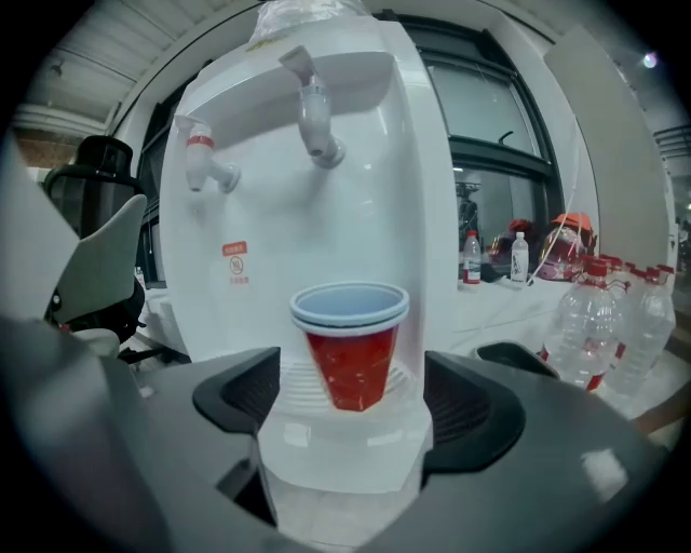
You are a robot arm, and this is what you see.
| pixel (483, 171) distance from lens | 27.7 inches |
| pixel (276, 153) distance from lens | 5.2 inches |
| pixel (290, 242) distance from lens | 5.7 inches |
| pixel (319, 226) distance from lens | 5.6 inches |
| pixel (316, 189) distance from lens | 5.3 inches |
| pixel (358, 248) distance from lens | 5.5 inches |
